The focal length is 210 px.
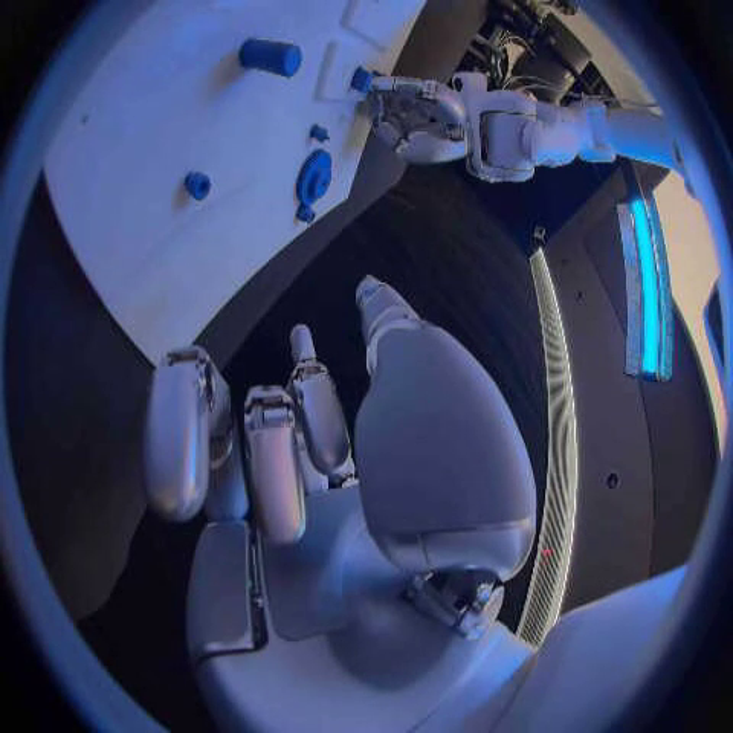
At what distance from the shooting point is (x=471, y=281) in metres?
1.256

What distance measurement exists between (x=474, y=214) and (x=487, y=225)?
0.620ft

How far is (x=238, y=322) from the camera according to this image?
0.897 ft

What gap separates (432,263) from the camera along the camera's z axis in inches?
46.80

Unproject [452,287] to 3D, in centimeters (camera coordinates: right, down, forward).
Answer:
(55.9, -38.8, 116.9)

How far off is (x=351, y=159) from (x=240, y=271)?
0.778 feet

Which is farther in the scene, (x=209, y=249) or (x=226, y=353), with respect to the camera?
(x=226, y=353)

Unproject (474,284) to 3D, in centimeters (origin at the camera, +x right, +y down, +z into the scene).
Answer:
(77.2, -45.0, 125.9)

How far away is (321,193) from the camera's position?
0.756 feet

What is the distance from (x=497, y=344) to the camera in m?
1.134

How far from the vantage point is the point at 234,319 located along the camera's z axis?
0.257 m

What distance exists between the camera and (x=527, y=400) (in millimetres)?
1081

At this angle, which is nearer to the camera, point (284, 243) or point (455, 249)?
point (284, 243)

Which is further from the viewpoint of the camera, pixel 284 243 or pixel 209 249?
pixel 284 243

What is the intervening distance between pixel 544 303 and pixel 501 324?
0.987m

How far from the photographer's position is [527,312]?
1434 mm

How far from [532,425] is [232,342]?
5.020 feet

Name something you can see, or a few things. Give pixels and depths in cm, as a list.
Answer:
- knob [313, 174]: 20.3 cm
